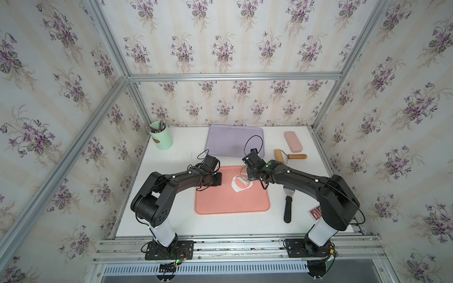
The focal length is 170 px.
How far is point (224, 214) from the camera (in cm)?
84.6
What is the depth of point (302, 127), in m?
1.252
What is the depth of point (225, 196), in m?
0.906
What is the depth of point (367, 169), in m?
0.849
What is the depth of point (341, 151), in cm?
103.0
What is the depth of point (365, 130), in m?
0.859
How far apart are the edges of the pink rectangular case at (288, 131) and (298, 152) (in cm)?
17.3
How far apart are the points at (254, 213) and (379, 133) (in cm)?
68.8
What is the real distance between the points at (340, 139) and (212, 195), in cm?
82.5
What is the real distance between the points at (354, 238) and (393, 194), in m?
0.260
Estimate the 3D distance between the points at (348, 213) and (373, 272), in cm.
51.6
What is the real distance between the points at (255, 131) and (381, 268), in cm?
89.6
